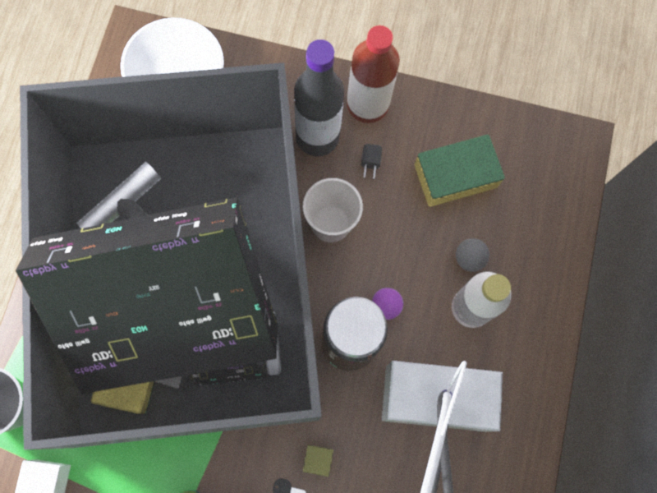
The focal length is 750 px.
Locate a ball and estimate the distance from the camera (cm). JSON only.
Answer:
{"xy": [388, 302], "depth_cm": 93.6}

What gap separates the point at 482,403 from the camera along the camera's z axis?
0.873 metres

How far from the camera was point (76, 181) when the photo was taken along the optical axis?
1.000 metres

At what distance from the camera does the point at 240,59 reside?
1.056 metres

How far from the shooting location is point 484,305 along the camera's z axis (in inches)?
34.14

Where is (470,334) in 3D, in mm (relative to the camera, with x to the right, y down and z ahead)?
(182, 113, 969)

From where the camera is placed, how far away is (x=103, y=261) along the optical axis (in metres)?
0.738

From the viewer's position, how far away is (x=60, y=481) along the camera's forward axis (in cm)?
88.3

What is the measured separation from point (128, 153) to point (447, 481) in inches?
23.37

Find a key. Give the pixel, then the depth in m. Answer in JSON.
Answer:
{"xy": [285, 487], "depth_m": 0.913}

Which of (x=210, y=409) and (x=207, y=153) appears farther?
(x=207, y=153)

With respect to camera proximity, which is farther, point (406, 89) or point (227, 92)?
point (406, 89)

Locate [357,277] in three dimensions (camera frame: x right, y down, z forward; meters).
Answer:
(0.038, 0.040, 0.983)

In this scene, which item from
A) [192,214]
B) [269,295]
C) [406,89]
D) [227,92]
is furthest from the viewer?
[406,89]

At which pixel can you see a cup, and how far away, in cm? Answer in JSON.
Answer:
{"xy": [333, 209], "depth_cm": 100.1}

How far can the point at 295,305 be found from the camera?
3.174 feet

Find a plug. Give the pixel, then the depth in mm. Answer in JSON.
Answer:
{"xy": [371, 157], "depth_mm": 999}

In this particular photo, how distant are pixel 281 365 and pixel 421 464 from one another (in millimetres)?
212

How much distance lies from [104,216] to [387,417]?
410 millimetres

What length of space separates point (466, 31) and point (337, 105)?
1040mm

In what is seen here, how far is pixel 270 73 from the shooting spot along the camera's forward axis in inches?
34.40
